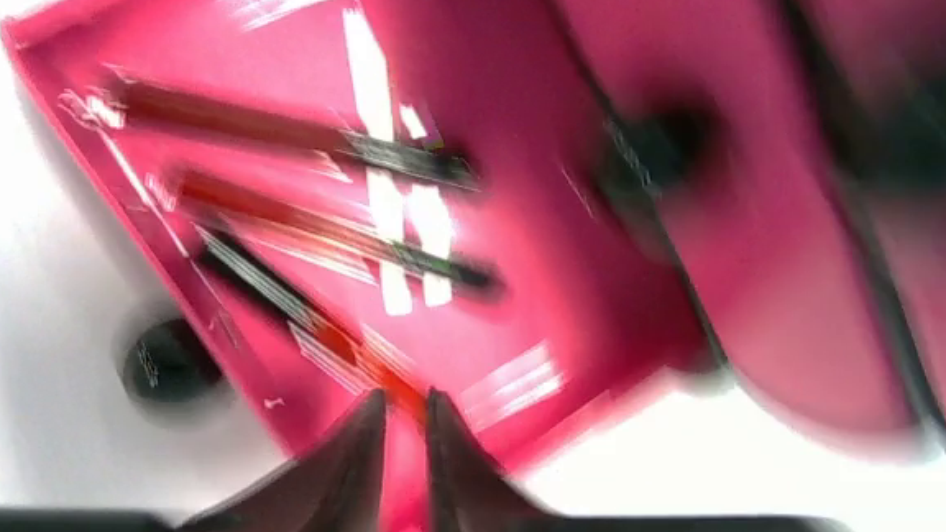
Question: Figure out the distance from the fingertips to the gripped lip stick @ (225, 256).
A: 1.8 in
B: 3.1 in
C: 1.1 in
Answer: B

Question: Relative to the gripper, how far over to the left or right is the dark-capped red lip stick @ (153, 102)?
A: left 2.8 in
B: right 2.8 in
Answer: A

